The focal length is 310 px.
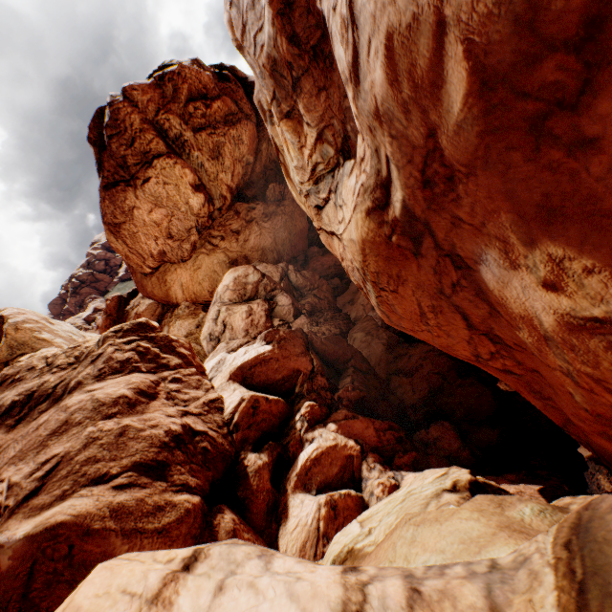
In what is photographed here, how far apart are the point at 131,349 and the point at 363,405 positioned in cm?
1490

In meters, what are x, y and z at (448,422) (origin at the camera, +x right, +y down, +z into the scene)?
(9.15, 7.44, 19.59)

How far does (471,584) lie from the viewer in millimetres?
2363

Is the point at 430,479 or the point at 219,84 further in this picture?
the point at 219,84

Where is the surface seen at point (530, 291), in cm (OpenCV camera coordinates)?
(436, -29, 595)

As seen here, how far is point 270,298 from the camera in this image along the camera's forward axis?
107 ft

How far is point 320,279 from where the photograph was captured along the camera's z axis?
1468 inches

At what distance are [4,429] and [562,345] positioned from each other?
76.4 ft

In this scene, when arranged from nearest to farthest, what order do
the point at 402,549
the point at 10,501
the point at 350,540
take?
the point at 402,549, the point at 350,540, the point at 10,501

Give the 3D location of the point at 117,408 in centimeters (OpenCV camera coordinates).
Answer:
(-903, 492, 1463)

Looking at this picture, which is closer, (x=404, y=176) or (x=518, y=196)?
(x=518, y=196)

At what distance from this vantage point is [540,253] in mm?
5395

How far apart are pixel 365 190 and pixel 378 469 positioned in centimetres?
1293

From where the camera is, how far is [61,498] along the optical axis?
451 inches

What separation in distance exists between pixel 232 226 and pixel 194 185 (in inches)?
334

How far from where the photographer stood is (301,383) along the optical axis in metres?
18.8

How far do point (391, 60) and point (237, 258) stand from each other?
33.9 m

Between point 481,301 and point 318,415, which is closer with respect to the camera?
point 481,301

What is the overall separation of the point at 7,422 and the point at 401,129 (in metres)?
22.2

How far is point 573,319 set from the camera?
536 centimetres

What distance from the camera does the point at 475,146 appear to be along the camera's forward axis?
16.3 ft

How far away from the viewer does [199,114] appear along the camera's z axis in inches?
1115

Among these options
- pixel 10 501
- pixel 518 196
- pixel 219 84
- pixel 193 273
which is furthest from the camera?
pixel 193 273
